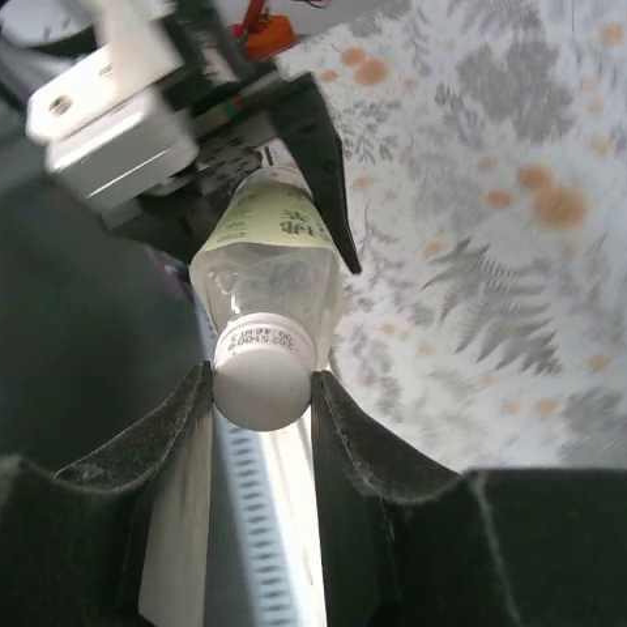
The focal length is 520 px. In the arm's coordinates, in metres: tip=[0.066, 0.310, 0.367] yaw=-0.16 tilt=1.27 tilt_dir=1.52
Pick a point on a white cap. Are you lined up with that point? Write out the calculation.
White cap: pixel (261, 382)
Going straight down, the gripper lands at: (265, 377)
Offset right in the picture ≈ 0.000 m
Offset up in the picture ≈ -0.003 m
Picture right, in the arm's axes = (cos(yaw), sin(yaw)) = (cos(-0.16), sin(-0.16)) = (0.987, -0.159)
Picture up, in the arm's axes = (-sin(yaw), cos(yaw)) = (0.159, 0.987)
Move = offset right * picture right + offset up * picture up = 0.000 * (0.987, -0.159) + (-0.003) * (0.159, 0.987) = (0.000, -0.003) m
Target = tip + move = (0.066, 0.310) + (0.000, -0.003) = (0.066, 0.307) m
Length of the move = sqrt(0.000^2 + (-0.003)^2) = 0.003 m
Lined up (within 0.02 m)? 0.003 < 0.02, so yes
